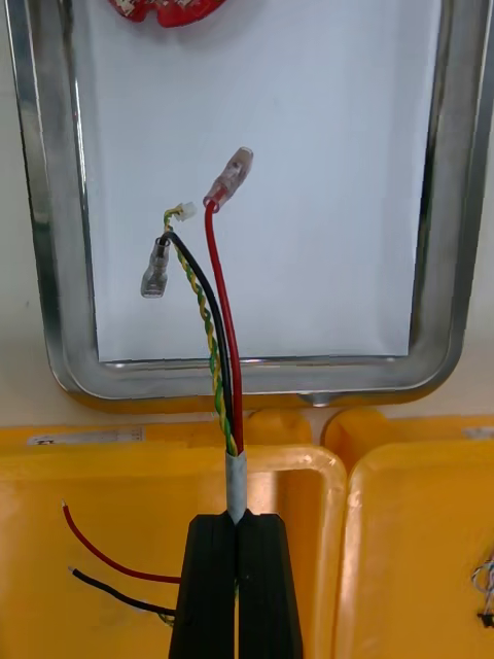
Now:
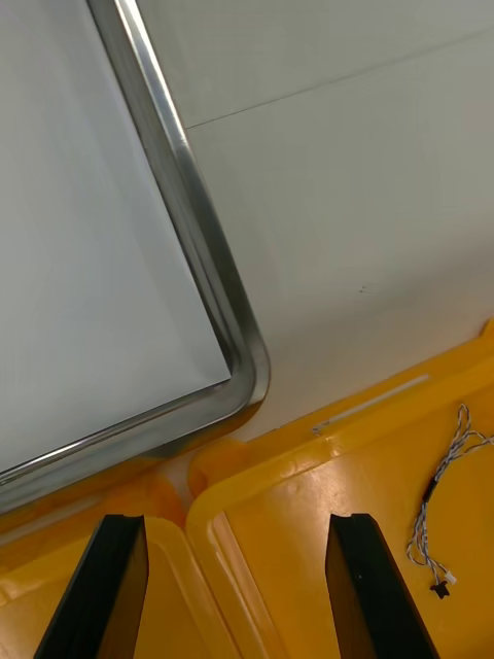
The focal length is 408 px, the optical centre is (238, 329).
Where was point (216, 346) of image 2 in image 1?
[406, 321]
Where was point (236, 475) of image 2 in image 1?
[416, 443]
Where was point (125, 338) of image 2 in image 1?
[333, 281]
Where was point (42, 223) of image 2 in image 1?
[313, 147]
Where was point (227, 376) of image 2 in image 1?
[405, 353]
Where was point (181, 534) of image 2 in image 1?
[346, 476]
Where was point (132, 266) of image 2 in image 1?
[370, 218]
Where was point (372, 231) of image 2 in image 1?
out of view
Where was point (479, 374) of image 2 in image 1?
out of view
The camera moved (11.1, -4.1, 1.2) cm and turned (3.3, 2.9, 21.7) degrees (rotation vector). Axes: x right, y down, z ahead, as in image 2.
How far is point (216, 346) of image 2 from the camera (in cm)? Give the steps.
In image 1: (406, 321)
Lens distortion: small
With the camera's turn undone = (406, 321) rotated by (-3.3, -2.9, -21.7) degrees = (372, 287)
Parallax in x = 372 − 216 = 156 px
Pixels from centre = 372 − 238 = 134 px
Depth = (focal length × move right − pixels from centre × move ahead) / parallax = (408 × 11.1 − 134 × 1.2) / 156 = (4528.8 − 160.8) / 156 = 4368 / 156 = 28.0 cm
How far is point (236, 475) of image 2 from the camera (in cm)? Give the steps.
In image 1: (416, 443)
Lens distortion: small
With the camera's turn undone = (416, 443) rotated by (-3.3, -2.9, -21.7) degrees = (428, 395)
Parallax in x = 428 − 236 = 192 px
Pixels from centre = 428 − 238 = 190 px
Depth = (focal length × move right − pixels from centre × move ahead) / parallax = (408 × 11.1 − 190 × 1.2) / 192 = (4528.8 − 228) / 192 = 4300.8 / 192 = 22.4 cm
